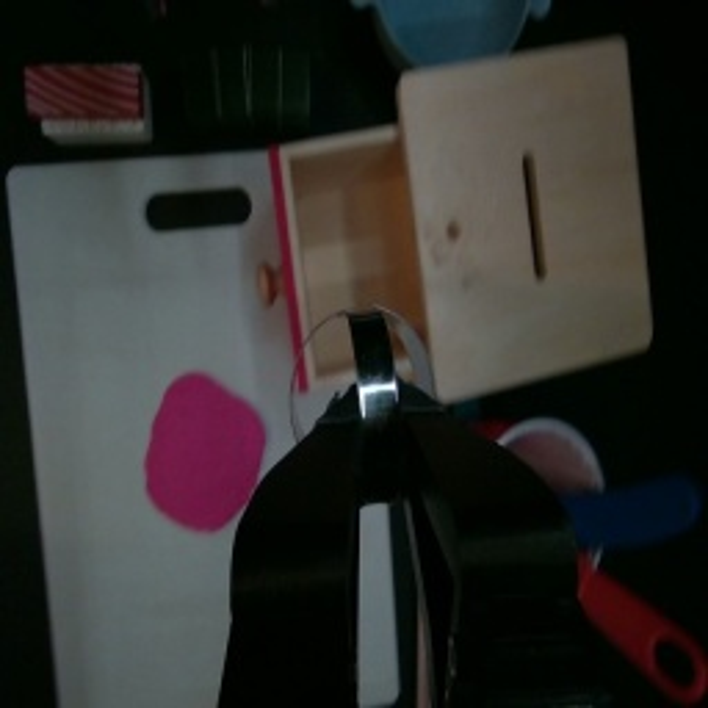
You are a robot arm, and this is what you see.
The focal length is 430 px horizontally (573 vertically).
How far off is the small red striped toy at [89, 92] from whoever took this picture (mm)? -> About 310 mm
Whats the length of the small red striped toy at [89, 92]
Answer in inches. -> About 3.3 in
